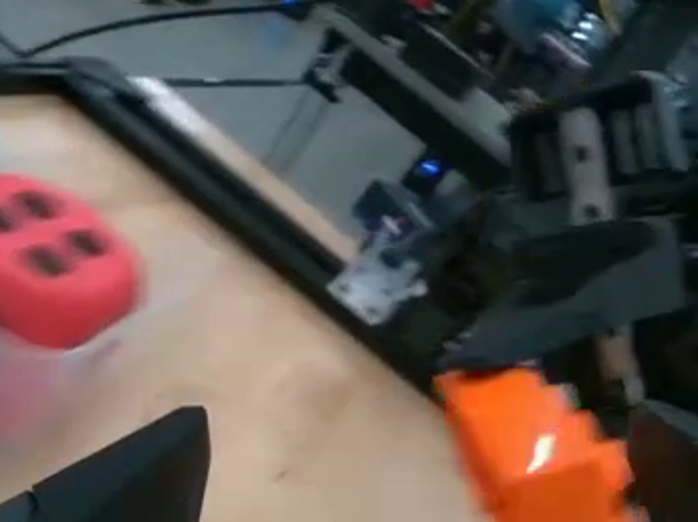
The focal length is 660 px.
In the camera image, if the gripper moves a little to the right, is it moving toward or away from the red die at (7,234)?
Answer: away from
If the centre marker had to be moved to sit on the red die at (7,234), should the marker go right or left?
Answer: left
